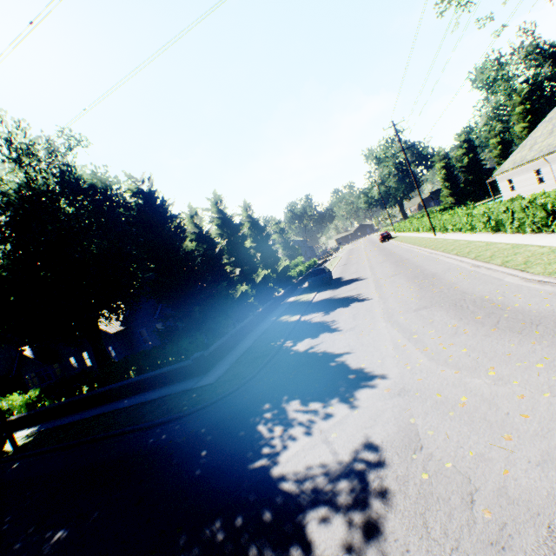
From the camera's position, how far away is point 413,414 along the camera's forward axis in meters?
4.82

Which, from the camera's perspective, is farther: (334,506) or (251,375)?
(251,375)

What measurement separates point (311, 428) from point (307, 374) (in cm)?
255

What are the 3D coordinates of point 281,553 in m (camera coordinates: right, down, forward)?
(0.04, 3.38, 3.40)

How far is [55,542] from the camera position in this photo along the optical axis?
5.29 metres

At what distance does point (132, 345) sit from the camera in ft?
86.1

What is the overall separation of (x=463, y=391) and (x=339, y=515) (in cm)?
299

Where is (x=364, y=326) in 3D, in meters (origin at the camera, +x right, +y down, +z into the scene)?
(3.20, 1.78, 10.28)

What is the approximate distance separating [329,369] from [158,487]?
477 centimetres

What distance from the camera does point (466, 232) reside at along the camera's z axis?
2095 centimetres

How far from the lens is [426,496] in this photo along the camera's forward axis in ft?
11.1

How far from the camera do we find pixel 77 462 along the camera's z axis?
856 cm

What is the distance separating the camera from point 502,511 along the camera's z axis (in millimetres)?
2930

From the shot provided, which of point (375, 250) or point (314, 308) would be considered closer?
point (314, 308)

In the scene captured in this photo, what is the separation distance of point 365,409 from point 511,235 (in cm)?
1481

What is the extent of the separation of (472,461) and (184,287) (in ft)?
46.2

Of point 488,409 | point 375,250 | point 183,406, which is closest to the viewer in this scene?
point 488,409

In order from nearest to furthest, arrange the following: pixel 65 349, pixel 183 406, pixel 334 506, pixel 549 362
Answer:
pixel 334 506 < pixel 549 362 < pixel 183 406 < pixel 65 349

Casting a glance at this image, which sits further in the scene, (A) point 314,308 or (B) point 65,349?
(B) point 65,349

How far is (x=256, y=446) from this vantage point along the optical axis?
18.6 ft

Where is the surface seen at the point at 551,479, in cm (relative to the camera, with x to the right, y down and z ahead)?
(298, 220, 304)

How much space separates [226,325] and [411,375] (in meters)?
10.2

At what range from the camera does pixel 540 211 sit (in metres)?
12.1
